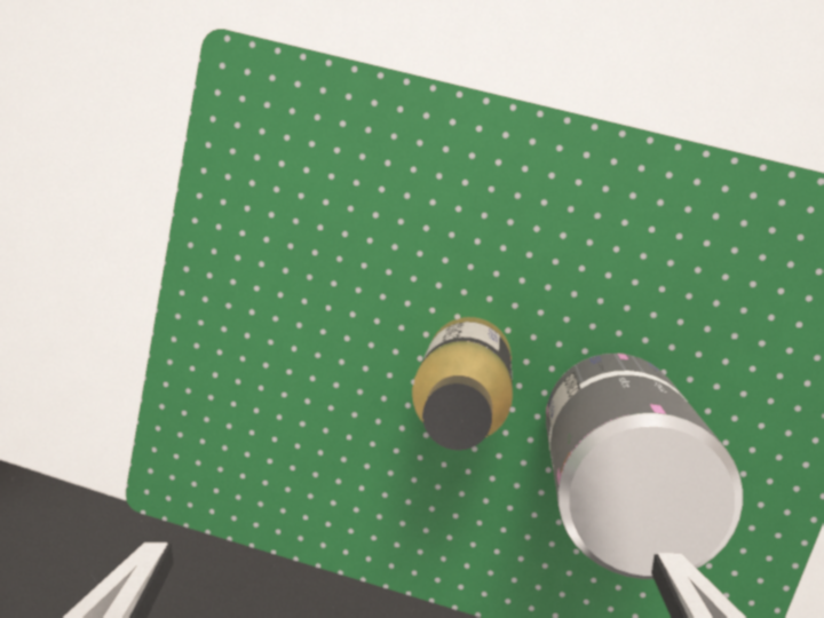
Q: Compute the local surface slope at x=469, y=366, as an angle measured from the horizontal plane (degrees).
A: ~63 degrees
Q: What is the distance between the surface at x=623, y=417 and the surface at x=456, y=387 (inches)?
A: ~2.7 in
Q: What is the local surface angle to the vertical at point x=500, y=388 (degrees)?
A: ~27 degrees
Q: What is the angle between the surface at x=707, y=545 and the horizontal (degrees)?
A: ~1 degree
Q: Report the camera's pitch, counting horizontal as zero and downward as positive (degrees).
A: ~77 degrees
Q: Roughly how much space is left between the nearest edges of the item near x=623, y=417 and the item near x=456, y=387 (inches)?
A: ~1.0 in
